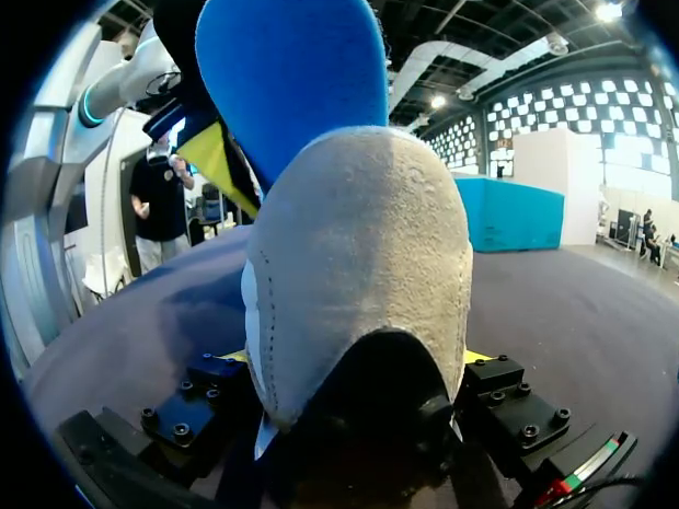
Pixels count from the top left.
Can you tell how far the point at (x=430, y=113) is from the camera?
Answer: 18.8 ft.
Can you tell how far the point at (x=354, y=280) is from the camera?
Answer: 0.2 ft.
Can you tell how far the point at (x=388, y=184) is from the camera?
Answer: 0.2 ft.
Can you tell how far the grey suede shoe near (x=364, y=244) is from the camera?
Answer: 0.2 ft.
